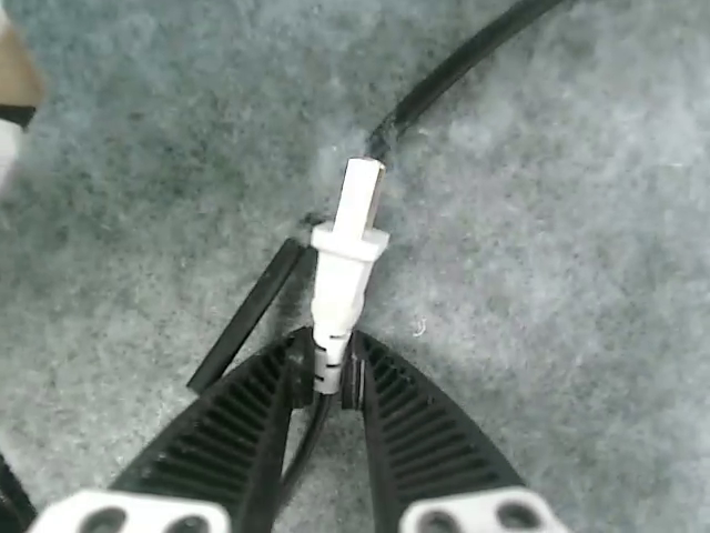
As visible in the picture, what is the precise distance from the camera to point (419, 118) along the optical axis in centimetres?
11.5

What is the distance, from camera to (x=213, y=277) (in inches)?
4.62

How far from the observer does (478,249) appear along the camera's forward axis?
0.386ft

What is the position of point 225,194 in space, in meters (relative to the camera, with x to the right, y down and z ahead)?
(-0.032, -0.017, 0.116)

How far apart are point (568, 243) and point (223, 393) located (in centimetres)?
8.4

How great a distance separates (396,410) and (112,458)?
7.2 cm

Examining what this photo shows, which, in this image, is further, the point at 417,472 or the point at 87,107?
the point at 87,107

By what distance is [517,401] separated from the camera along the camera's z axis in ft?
0.40

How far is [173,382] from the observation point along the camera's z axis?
0.12 meters

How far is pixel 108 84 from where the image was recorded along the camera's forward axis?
0.11 meters

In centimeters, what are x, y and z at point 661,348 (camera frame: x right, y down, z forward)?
(7.1, 1.9, 12.1)

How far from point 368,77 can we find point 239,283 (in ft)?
0.18

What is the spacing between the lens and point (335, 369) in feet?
0.39

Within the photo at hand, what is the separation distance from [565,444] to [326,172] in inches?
3.44

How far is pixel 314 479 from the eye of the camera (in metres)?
0.12

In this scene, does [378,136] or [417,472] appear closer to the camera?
[417,472]
